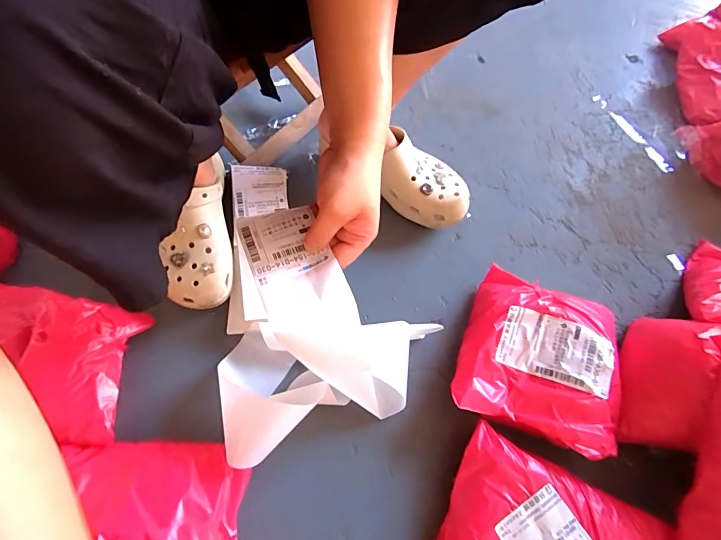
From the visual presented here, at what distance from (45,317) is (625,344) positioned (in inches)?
28.16

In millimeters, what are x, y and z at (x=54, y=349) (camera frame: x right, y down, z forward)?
(-335, 88, 416)

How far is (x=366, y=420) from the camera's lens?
457 mm

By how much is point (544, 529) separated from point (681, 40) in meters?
0.962

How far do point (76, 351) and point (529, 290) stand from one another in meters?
0.550

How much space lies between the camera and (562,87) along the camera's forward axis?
0.782 meters

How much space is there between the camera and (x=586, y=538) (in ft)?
1.210

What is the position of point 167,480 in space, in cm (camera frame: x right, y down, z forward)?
(-19.8, 21.6, 38.9)

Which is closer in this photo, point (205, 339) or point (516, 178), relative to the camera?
point (205, 339)

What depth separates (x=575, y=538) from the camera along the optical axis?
1.211 ft

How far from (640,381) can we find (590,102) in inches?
23.12

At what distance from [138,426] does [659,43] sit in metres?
1.250

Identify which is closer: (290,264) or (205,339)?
(290,264)

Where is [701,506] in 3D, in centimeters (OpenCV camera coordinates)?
(33.5, 23.3, 37.3)

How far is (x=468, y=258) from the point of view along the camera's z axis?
1.907ft

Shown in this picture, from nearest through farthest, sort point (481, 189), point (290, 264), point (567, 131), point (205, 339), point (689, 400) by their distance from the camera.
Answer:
point (290, 264) → point (689, 400) → point (205, 339) → point (481, 189) → point (567, 131)

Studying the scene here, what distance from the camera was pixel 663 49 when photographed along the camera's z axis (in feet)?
2.772

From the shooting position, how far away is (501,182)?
657 millimetres

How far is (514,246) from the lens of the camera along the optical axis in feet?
1.957

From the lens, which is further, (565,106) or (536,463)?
(565,106)

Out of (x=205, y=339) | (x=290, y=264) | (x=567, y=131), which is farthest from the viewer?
(x=567, y=131)

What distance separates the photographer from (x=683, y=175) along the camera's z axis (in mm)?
683

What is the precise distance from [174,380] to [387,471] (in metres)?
0.286
